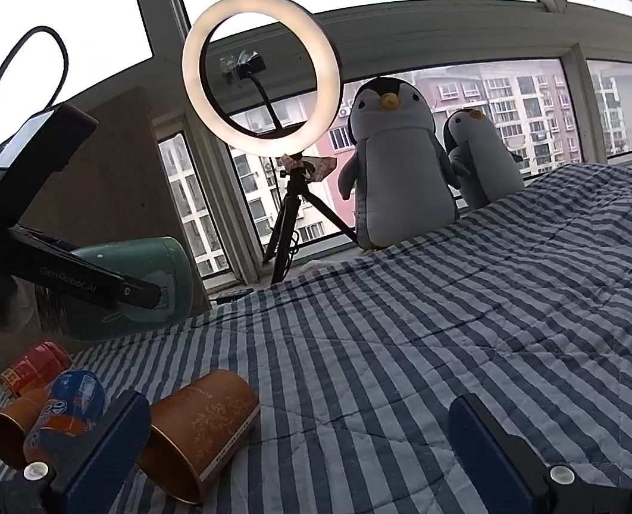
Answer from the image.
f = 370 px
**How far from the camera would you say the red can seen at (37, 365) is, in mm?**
346 mm.

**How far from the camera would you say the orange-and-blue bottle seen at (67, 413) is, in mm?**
242 mm.

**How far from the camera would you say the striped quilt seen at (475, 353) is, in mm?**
264 mm.

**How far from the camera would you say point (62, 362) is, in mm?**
372 mm.

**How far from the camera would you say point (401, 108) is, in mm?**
555 mm.

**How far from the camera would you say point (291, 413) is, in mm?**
264 mm.

